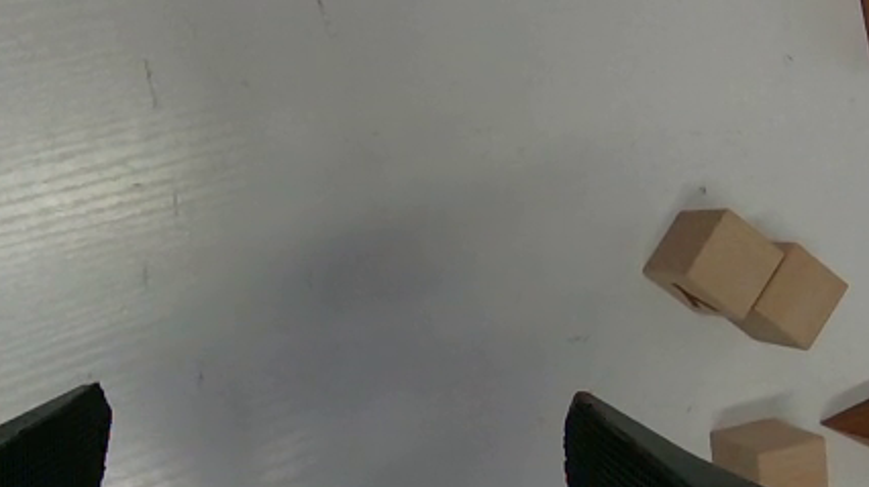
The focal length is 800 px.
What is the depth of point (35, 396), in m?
0.271
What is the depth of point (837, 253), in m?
0.328
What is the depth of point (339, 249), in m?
0.287
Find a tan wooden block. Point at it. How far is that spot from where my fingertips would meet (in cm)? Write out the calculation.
Where the fingertips would meet: pixel (330, 405), depth: about 14.9 cm
Tan wooden block: pixel (712, 263), depth: about 28.4 cm
Ahead = object depth - fingertip depth = 28.4 - 14.9 = 13.5 cm
Right of the fingertips: about 13.1 cm
Down from the fingertips: about -3.4 cm
Straight-line distance = sqrt(ahead^2 + right^2 + down^2) = sqrt(13.5^2 + 13.1^2 + (-3.4)^2) = 19.1 cm
